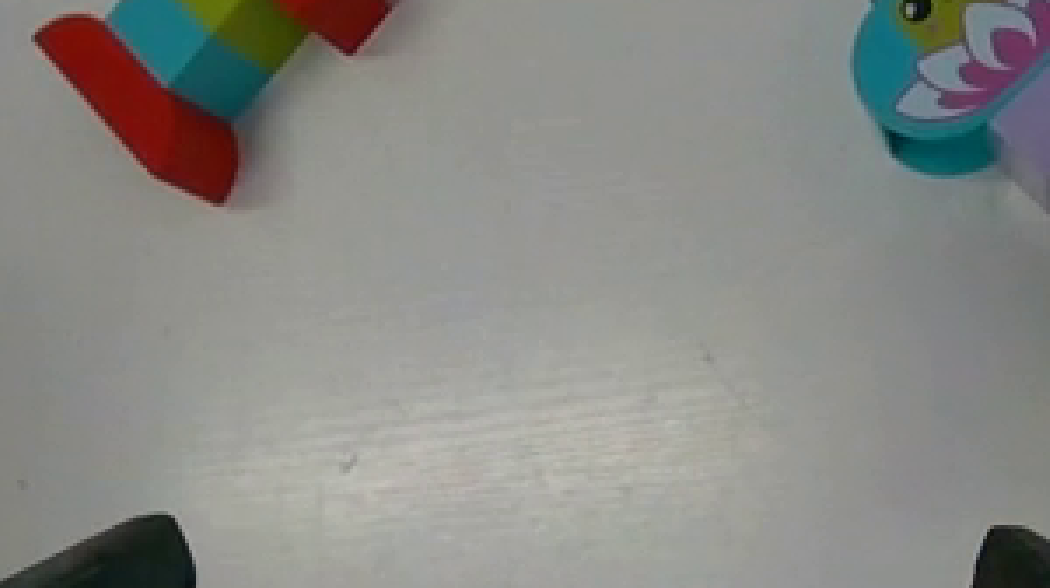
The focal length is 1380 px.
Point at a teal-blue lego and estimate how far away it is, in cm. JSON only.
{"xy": [155, 26], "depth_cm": 37.3}
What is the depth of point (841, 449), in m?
0.33
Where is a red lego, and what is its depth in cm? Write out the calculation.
Location: (180, 141)
Edge pixels: (45, 28), (230, 183)
Size in pixels = sqrt((230 - 45)^2 + (183 - 28)^2) = 241 px
True size ≈ 6.6 cm
Distance from the camera = focal length * true size / size in pixels = 1380 * 6.6 / 241 = 37.8 cm
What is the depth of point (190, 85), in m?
0.38
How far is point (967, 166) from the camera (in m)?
0.33
